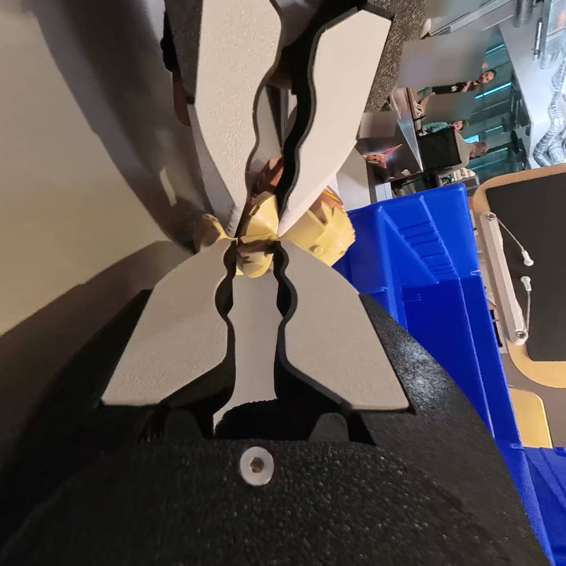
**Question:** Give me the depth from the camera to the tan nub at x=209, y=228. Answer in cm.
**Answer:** Depth: 14.5 cm.

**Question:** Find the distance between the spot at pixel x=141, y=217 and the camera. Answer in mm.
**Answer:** It's roughly 136 mm from the lens.

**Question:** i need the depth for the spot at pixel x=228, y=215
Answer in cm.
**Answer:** Estimated at 12.3 cm.

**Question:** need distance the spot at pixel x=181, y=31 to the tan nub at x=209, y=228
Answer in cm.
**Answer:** Just about 8.0 cm.

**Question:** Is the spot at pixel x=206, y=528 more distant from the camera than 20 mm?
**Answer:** Yep

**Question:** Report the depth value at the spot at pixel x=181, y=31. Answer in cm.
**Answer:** Approximately 8.4 cm.

